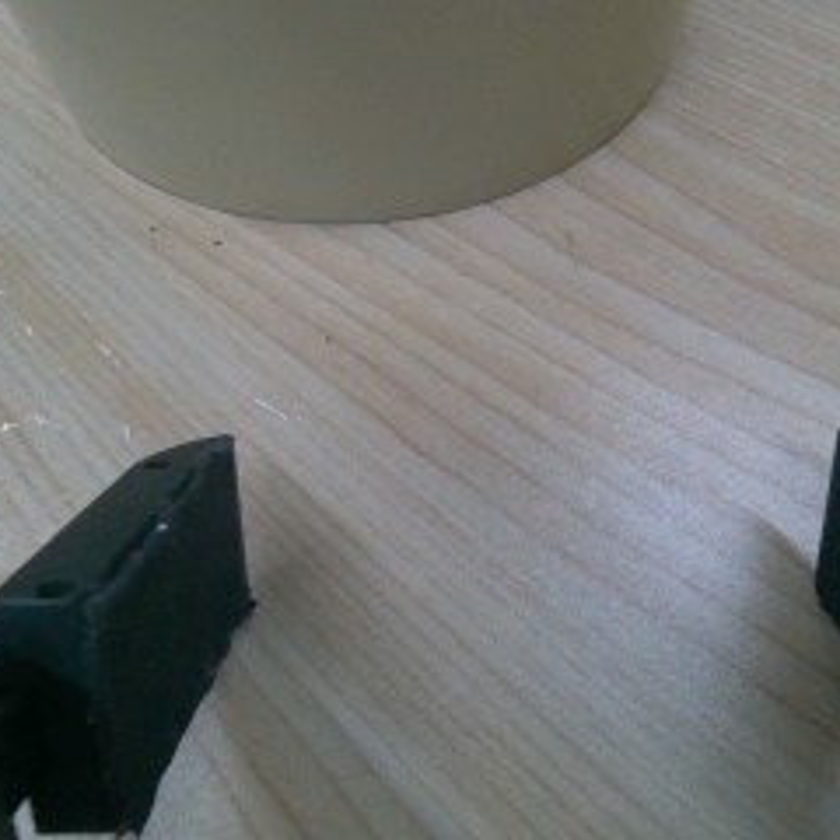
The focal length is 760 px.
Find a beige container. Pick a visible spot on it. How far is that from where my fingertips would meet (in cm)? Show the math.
Where the fingertips would meet: pixel (524, 464), depth: about 11.2 cm
Beige container: pixel (355, 106), depth: about 11.3 cm
Forward = object depth - fingertip depth = 11.3 - 11.2 = 0.1 cm
Right of the fingertips: about -2.5 cm
Down from the fingertips: about -5.3 cm
Distance = sqrt(forward^2 + right^2 + down^2) = sqrt(0.1^2 + (-2.5)^2 + (-5.3)^2) = 5.9 cm
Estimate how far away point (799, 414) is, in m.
0.116
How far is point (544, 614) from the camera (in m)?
0.101
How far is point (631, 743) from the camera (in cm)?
9.3
